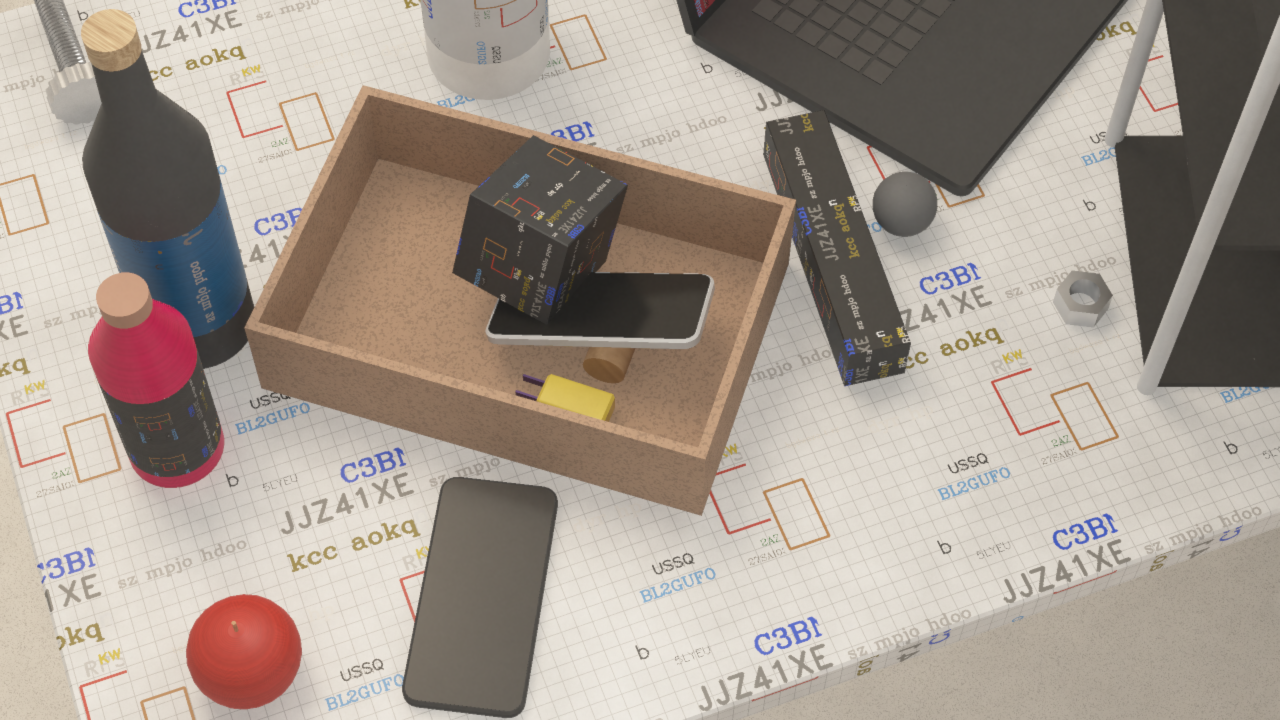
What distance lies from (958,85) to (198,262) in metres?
0.55

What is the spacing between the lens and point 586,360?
1.45m

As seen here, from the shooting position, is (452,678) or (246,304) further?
(246,304)

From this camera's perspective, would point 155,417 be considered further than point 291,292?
No

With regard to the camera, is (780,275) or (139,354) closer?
(139,354)

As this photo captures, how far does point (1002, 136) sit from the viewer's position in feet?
5.11

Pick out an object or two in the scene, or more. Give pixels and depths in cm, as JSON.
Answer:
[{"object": "nut", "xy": [1087, 287], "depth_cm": 149.7}, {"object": "charger", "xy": [572, 396], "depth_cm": 143.9}]

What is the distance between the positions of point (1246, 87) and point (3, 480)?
4.876 ft

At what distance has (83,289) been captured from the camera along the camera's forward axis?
59.13 inches

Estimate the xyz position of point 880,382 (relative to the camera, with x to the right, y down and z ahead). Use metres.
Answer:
(0.157, 0.015, 1.468)

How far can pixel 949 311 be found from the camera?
1497 mm

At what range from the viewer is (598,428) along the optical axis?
4.474 feet

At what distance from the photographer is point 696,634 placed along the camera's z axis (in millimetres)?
1376

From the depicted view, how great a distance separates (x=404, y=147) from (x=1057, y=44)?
469 mm

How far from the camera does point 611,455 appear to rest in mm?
1387

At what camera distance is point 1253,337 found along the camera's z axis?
1481 millimetres

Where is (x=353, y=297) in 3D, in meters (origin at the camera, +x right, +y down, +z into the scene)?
(-0.191, -0.042, 1.496)

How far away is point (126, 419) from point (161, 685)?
162mm
